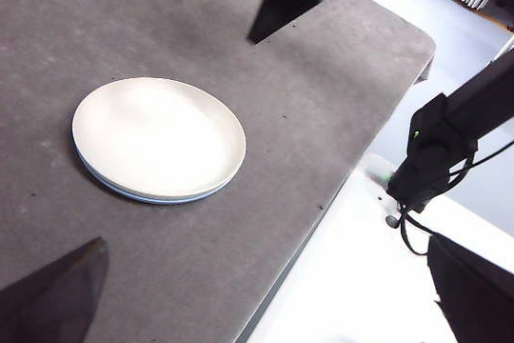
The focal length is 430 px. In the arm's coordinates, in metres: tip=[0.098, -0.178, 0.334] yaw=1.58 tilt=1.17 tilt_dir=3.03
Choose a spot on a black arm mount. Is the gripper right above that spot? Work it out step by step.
Black arm mount: at (434, 144)
Going straight down, the gripper lands: below the image
Gap right in the image ≈ 0.260 m
Gap up in the image ≈ 0.307 m
Image right, in the arm's axes = (cos(yaw), sin(yaw)) = (cos(1.58), sin(1.58)) = (-0.009, 1.000)
Image up, in the arm's axes = (-sin(yaw), cos(yaw)) = (-1.000, -0.009)
Move = gap right × image right + gap up × image up = 0.260 × (-0.009, 1.000) + 0.307 × (-1.000, -0.009) = (-0.309, 0.257) m
New position = tip + move = (0.098, -0.178) + (-0.309, 0.257) = (-0.211, 0.079) m
Length of the move = √((-0.309)² + 0.257²) = 0.402 m
Lined up (within 0.02 m)? 0.402 ≥ 0.02, so no
